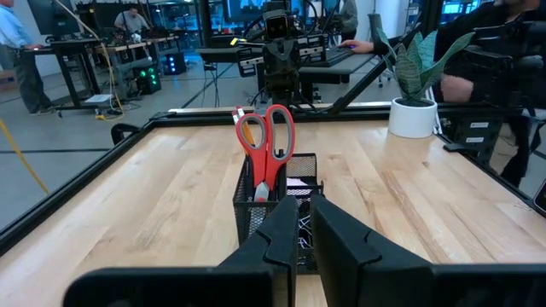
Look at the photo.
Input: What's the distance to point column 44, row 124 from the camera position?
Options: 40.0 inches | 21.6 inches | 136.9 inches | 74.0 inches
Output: 136.9 inches
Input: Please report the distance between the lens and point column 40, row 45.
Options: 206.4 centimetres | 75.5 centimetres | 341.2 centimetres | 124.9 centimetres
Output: 341.2 centimetres
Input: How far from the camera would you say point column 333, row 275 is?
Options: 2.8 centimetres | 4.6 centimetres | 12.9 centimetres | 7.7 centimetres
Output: 7.7 centimetres
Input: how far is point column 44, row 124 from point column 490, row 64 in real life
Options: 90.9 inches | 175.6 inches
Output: 175.6 inches
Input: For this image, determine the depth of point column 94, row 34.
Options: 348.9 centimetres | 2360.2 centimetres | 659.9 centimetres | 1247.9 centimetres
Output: 348.9 centimetres
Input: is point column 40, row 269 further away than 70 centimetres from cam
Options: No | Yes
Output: No
